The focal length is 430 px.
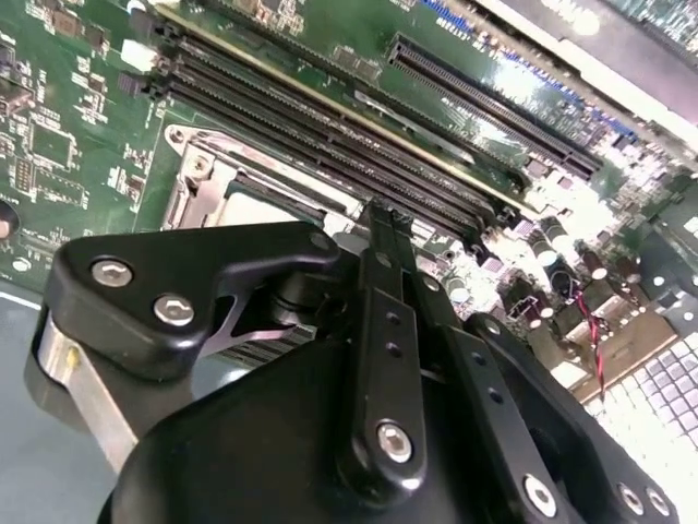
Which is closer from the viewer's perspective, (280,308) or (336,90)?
(280,308)

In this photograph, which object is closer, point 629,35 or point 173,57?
point 629,35

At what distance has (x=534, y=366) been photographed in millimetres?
107

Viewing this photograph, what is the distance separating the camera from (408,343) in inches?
3.41

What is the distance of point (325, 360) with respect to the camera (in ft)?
0.27

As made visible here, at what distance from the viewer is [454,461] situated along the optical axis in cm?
7.3

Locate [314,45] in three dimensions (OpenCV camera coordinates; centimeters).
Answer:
(-1.1, -7.4, 14.8)

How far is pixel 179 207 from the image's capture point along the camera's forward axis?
18.2cm

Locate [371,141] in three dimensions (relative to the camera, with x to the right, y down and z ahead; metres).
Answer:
(0.009, -0.045, 0.165)

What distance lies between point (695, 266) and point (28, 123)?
0.862 ft

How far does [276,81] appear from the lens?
0.15 meters

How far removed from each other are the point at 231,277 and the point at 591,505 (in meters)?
0.08

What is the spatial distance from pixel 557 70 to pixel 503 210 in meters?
0.09

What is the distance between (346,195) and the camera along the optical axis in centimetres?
18.0

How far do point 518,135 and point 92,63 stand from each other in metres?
0.16

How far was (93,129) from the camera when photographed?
170 millimetres

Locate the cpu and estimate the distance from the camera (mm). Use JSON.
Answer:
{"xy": [263, 201], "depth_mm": 177}

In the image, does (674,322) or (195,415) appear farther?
(674,322)
